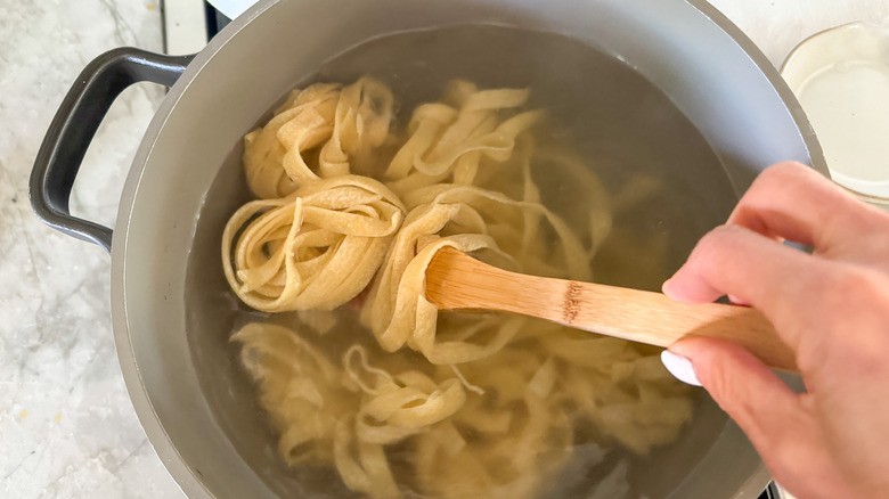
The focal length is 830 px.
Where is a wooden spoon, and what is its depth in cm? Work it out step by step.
Location: (597, 308)
Opposite edges: (426, 273), (792, 352)
Size in the image = sqrt((792 - 426)**2 + (352 - 273)**2) = 374 px
True size ~ 14.4 cm
Distance = focal length * true size / size in the image = 830 * 14.4 / 374 = 32.0 cm
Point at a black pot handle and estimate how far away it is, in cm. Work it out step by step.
Location: (86, 127)
Opposite edges: (42, 218), (133, 49)
Size in the image = sqrt((133 - 42)**2 + (218 - 49)**2) = 192 px
True size ~ 7.9 cm
Distance = focal length * true size / size in the image = 830 * 7.9 / 192 = 34.2 cm
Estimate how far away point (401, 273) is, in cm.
38.0
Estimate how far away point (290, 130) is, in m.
0.391
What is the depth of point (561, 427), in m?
0.378
